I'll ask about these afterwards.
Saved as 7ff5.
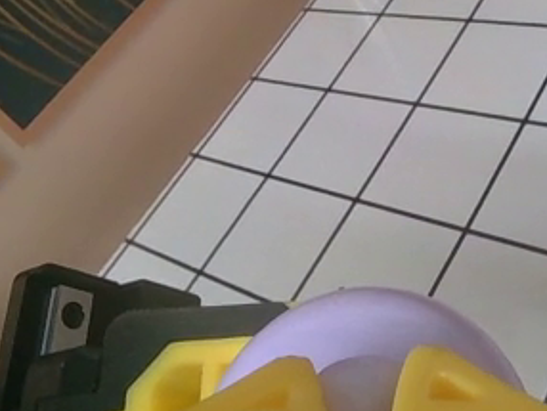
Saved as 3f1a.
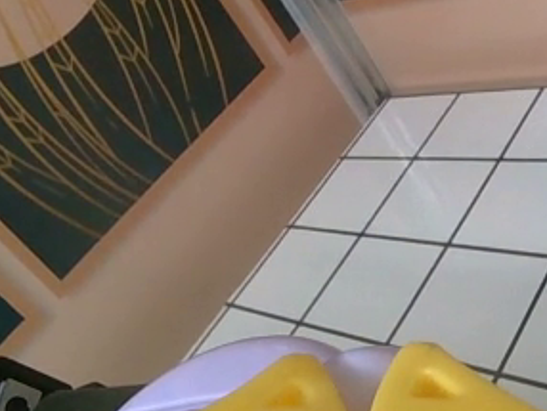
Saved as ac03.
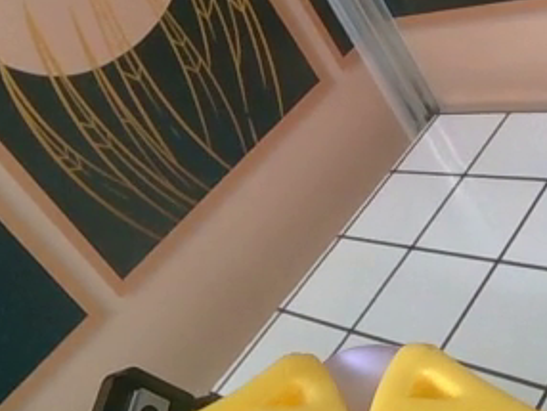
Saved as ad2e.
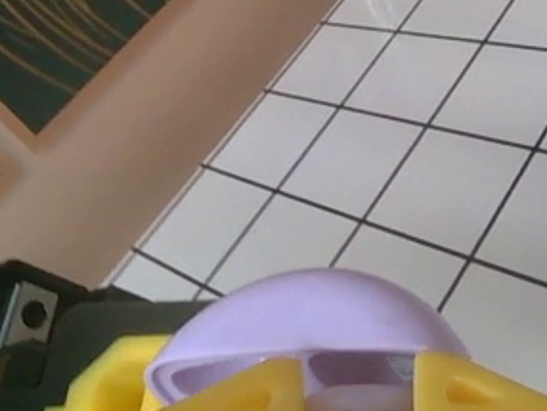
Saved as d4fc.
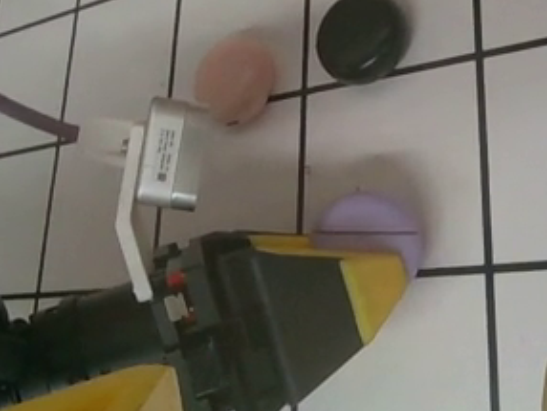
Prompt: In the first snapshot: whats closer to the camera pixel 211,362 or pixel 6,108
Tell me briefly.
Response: Pixel 211,362 sits closer.

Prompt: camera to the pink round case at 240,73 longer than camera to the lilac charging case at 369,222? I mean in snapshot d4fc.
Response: Yes

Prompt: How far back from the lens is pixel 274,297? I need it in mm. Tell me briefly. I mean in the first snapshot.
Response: It's about 572 mm away.

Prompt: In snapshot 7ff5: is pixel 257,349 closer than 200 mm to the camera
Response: Yes

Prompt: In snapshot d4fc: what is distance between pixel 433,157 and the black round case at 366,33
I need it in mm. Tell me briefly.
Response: Approximately 70 mm.

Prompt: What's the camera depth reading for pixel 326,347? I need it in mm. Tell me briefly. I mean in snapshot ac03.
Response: The depth is 675 mm.

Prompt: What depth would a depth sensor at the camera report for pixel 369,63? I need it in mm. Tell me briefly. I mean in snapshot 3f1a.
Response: Around 886 mm.

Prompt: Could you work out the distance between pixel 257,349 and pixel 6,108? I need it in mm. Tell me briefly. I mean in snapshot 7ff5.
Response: About 614 mm, straight-line.

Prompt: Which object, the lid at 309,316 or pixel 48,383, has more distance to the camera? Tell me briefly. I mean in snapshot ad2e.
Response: Pixel 48,383 is the more distant one.

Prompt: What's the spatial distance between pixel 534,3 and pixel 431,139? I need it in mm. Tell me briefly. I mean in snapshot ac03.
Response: The distance is about 196 mm.

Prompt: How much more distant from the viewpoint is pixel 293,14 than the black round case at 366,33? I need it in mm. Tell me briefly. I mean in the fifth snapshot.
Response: Pixel 293,14 is 57 mm farther back.

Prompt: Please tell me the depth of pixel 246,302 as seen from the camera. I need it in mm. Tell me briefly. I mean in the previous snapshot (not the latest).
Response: It's 106 mm away.

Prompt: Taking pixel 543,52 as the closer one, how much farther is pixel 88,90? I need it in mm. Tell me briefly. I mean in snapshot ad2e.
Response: Estimated 113 mm.

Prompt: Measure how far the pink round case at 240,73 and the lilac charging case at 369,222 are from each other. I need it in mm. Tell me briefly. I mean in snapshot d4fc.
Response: Around 127 mm, point to point.

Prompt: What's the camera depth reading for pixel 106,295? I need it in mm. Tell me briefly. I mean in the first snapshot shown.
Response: 183 mm, roughly.

